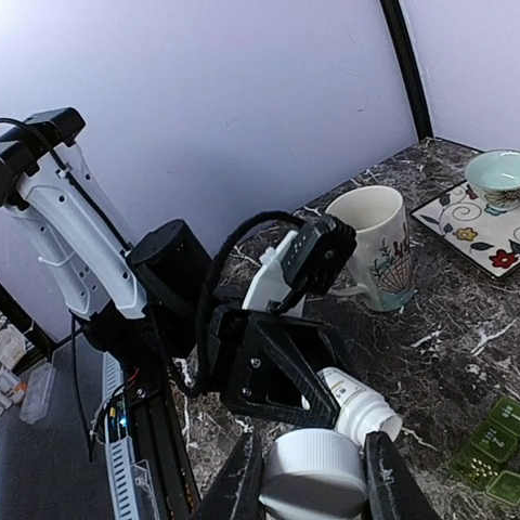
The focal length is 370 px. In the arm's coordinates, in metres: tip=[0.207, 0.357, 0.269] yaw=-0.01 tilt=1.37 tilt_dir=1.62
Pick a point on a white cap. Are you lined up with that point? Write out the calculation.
White cap: pixel (314, 481)
Spot straight below the gripper: (314, 449)
Gap right in the image ~ 0.004 m
Gap up in the image ~ -0.014 m
Image right, in the arm's axes = (cos(yaw), sin(yaw)) = (cos(-0.01), sin(-0.01)) = (1.000, -0.010)
Image up, in the arm's axes = (-sin(yaw), cos(yaw)) = (0.010, 1.000)
Move = gap right * image right + gap up * image up = 0.004 * (1.000, -0.010) + (-0.014) * (0.010, 1.000) = (0.004, -0.014) m
New position = tip + move = (0.207, 0.357) + (0.004, -0.014) = (0.211, 0.343) m
Length of the move = sqrt(0.004**2 + (-0.014)**2) = 0.015 m
Lined up (within 0.02 m)? 0.015 < 0.02, so yes
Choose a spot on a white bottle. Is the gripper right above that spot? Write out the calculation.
White bottle: pixel (364, 411)
Spot straight below the gripper: (314, 449)
Gap right in the image ~ 0.001 m
Gap up in the image ~ 0.056 m
Image right, in the arm's axes = (cos(yaw), sin(yaw)) = (cos(-0.01), sin(-0.01)) = (1.000, -0.010)
Image up, in the arm's axes = (-sin(yaw), cos(yaw)) = (0.010, 1.000)
Move = gap right * image right + gap up * image up = 0.001 * (1.000, -0.010) + 0.056 * (0.010, 1.000) = (0.002, 0.056) m
New position = tip + move = (0.207, 0.357) + (0.002, 0.056) = (0.209, 0.413) m
Length of the move = sqrt(0.002**2 + 0.056**2) = 0.056 m
Lined up (within 0.02 m)? 0.056 >= 0.02, so no
